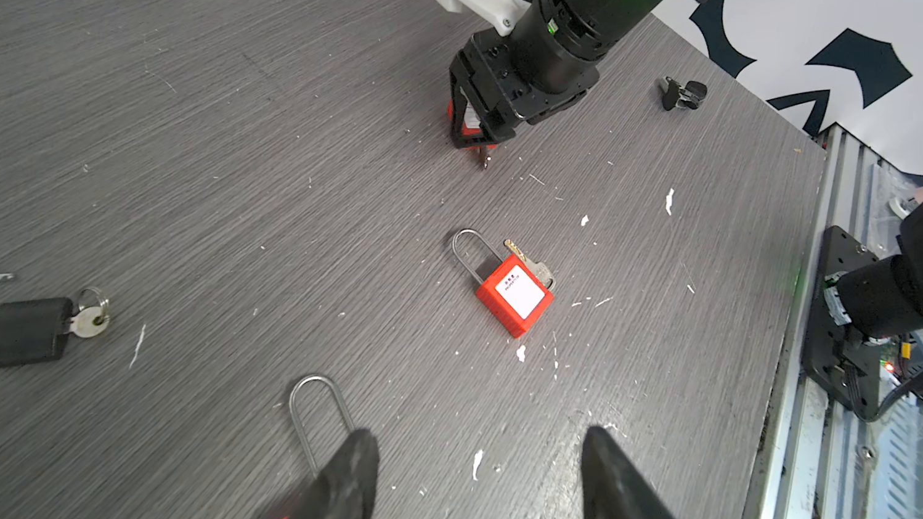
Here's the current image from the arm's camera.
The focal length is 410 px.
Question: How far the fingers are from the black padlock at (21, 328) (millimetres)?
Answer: 272

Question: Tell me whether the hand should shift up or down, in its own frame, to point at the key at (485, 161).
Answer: down

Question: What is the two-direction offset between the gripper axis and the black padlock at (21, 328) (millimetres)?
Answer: 240 to the left / 60 down

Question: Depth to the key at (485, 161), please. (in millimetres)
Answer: 379

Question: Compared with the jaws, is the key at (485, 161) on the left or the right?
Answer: right

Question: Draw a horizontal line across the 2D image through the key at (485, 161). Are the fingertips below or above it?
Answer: below

